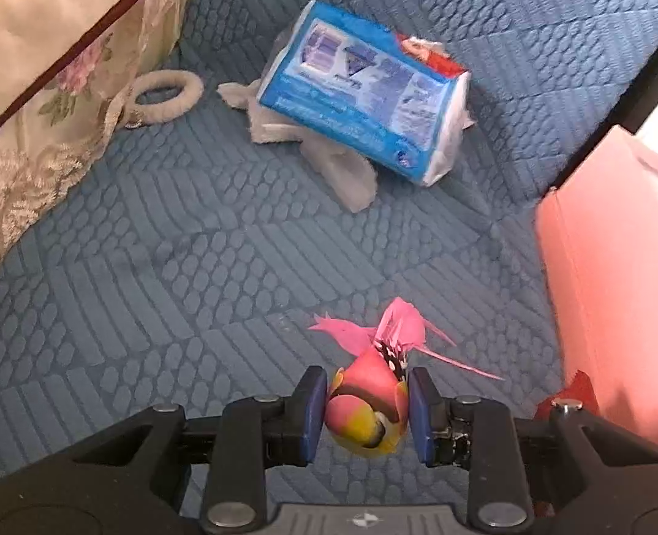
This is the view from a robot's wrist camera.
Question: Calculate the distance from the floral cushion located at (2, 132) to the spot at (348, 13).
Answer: 26.4 cm.

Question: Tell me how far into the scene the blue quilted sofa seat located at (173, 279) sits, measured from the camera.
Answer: 24.5 cm.

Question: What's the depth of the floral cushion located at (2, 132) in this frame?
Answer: 18.0 cm.

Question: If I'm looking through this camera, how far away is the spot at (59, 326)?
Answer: 20.4 cm.

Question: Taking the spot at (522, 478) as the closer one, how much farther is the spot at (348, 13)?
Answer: 25.6 cm.

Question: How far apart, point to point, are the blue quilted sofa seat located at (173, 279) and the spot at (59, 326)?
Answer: 7.0 cm.

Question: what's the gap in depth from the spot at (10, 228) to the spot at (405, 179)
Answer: 14.2 cm.

